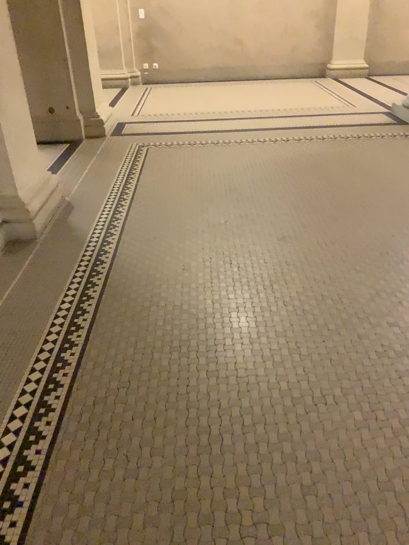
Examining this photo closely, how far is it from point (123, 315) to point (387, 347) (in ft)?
3.94

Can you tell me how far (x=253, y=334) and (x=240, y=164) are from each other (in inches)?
95.4

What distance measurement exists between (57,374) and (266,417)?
855mm

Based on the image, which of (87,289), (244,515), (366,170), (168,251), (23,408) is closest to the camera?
(244,515)

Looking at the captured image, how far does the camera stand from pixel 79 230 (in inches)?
119

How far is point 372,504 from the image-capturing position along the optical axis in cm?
133

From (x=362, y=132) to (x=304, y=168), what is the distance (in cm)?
145

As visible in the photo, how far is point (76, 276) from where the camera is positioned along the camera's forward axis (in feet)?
8.22

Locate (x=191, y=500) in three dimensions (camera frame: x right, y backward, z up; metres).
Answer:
(-0.04, -1.35, -0.70)

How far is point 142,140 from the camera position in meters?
4.93

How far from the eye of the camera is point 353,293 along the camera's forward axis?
7.42 feet

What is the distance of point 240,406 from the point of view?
1661 mm

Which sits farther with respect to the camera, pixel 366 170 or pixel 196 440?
pixel 366 170

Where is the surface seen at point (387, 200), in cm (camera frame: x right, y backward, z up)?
(134, -327, 48)

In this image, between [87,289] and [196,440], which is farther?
[87,289]

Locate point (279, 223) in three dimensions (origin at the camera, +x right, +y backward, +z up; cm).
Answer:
(50, -301, 29)

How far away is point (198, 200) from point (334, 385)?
1.99m

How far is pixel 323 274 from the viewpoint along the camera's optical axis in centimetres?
244

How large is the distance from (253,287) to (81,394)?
40.4 inches

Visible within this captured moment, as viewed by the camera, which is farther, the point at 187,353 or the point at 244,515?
the point at 187,353

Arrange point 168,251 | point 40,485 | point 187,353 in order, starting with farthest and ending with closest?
point 168,251 → point 187,353 → point 40,485

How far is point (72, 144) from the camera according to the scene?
4.96 m

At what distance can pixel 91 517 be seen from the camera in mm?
1316
